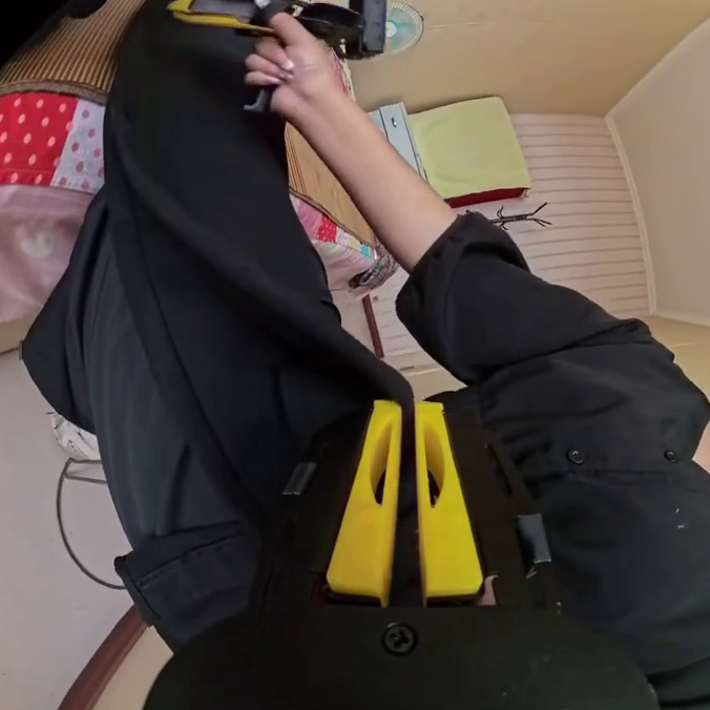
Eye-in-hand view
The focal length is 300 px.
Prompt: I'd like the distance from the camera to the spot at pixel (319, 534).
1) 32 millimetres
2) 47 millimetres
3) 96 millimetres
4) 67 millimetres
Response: 4) 67 millimetres

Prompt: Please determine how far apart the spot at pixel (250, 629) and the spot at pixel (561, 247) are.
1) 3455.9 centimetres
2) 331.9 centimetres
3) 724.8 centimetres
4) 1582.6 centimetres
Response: 2) 331.9 centimetres

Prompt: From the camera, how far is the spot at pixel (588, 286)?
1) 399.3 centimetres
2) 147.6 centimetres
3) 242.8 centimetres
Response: 3) 242.8 centimetres

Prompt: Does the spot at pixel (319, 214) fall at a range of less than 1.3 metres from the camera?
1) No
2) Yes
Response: 2) Yes

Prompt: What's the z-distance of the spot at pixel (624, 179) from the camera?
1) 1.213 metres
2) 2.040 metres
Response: 2) 2.040 metres

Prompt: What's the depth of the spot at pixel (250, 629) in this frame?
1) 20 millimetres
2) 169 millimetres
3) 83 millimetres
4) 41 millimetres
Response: 4) 41 millimetres

